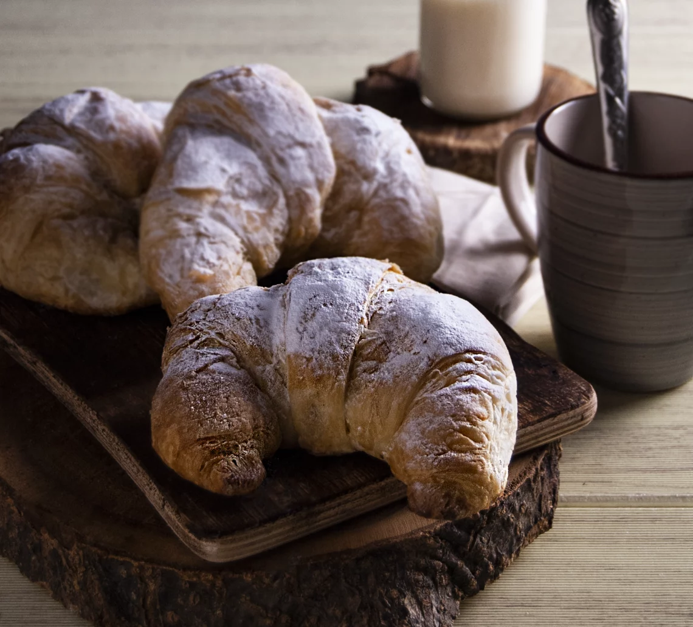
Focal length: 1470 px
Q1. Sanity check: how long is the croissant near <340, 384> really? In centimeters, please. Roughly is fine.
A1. 12

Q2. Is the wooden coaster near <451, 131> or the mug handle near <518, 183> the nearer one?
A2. mug handle

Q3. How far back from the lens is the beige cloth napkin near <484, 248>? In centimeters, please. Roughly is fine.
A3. 63

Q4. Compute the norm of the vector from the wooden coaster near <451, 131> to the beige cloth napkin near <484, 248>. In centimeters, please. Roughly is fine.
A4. 13

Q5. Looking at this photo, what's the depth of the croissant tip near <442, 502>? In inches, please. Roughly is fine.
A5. 18

